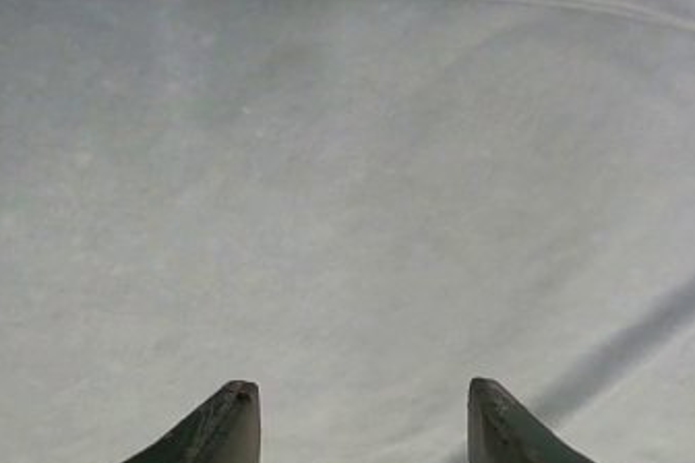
teleop check: sideways distance from claw to the cloth at x=100, y=108?
=> 6.0 cm left
What distance along the pointing axis separates the jaws from the cloth at x=100, y=108?
=> 7.0 cm
